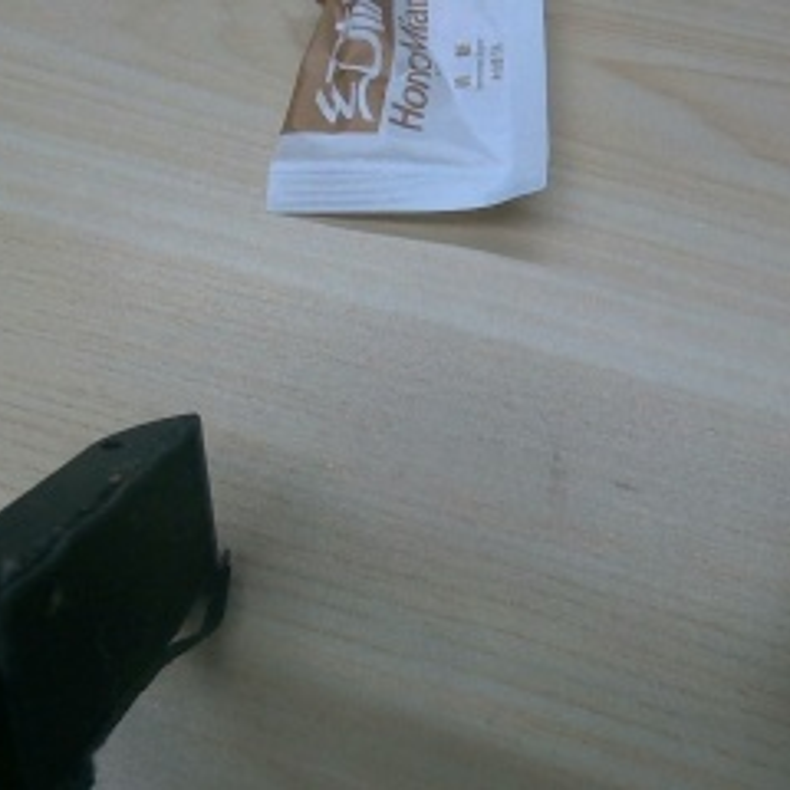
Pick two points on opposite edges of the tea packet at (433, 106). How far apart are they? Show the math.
Real span ≈ 4.6 cm
Opposite edges: (291, 106), (544, 106)
Span in the image = 544 − 291 = 253 px
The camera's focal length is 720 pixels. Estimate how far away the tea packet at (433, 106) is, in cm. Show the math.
Depth = focal length × real span ÷ span in the image = 720 × 4.6 ÷ 253 = 13.1 cm
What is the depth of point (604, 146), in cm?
13.7
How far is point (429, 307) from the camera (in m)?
0.121
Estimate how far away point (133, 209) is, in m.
0.129
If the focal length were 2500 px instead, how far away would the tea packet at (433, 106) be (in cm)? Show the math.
Depth = focal length × real span ÷ span in the image = 2500 × 4.6 ÷ 253 = 45.5 cm
